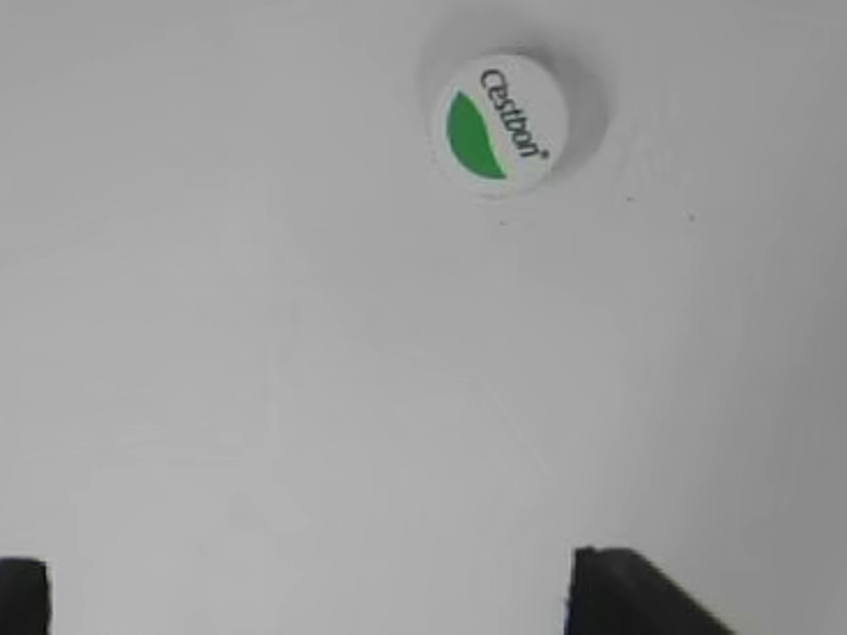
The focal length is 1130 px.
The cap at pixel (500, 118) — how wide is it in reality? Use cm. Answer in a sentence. Edge to edge, the cap at pixel (500, 118) spans 3.0 centimeters.
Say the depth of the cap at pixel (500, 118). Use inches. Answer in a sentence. Measured from the camera, the cap at pixel (500, 118) is 9.6 inches away.
